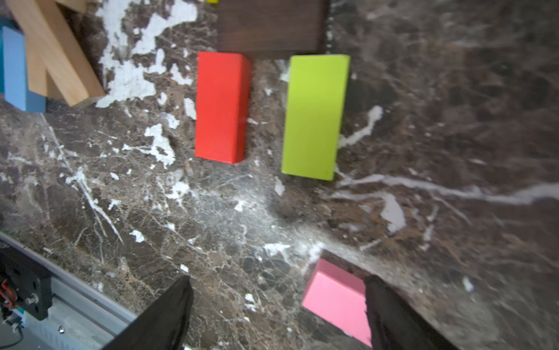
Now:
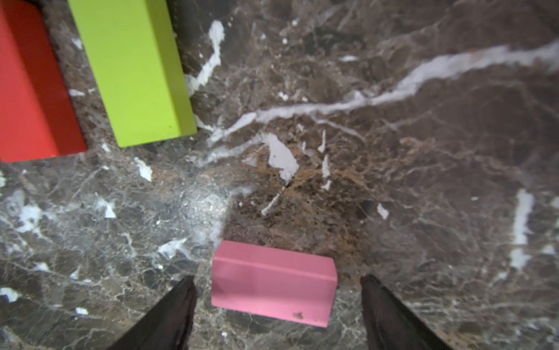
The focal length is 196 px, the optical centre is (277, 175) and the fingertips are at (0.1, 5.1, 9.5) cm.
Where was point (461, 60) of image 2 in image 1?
out of view
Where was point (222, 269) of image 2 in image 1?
[319, 281]
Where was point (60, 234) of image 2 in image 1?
[195, 209]
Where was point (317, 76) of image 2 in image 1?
[446, 166]
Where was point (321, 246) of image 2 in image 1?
[401, 292]
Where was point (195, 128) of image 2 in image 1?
[333, 172]
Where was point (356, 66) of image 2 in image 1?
[482, 169]
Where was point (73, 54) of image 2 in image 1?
[261, 97]
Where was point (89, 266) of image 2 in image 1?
[206, 238]
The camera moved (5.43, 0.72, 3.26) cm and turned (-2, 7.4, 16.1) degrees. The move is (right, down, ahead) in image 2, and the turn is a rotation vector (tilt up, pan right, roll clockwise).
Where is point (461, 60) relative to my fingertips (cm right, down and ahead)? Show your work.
Same point in image 1: out of view, so can't triangulate
Depth by eye ~ 7.6 cm
Right of the camera ~ 7.2 cm
Down from the camera ~ -4.2 cm
Offset = (right, down, depth) - fingertips = (7.2, -4.2, 7.6) - (0.1, 5.1, 9.5) = (7.1, -9.3, -1.9) cm
Between the fingers? no
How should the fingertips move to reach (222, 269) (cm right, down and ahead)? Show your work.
Same point in image 1: (319, 281)
Lens distortion: small
Corrected for the turn = (319, 281) rotated by (2, -7.4, -16.1) degrees = (318, 258)
Parallax in x = 318 - 222 = 96 px
Pixels from centre = 318 - 277 = 41 px
Depth = (focal length * move right - pixels from centre * move ahead) / parallax = (196 * 5.43 - 41 * 3.26) / 96 = (1064.28 - 133.66) / 96 = 930.62 / 96 = 9.7 cm
Right of the camera ~ -2.7 cm
Down from the camera ~ 4.3 cm
Offset = (right, down, depth) - fingertips = (-2.7, 4.3, 9.7) - (0.1, 5.1, 9.5) = (-2.8, -0.8, 0.2) cm
Between the fingers? maybe
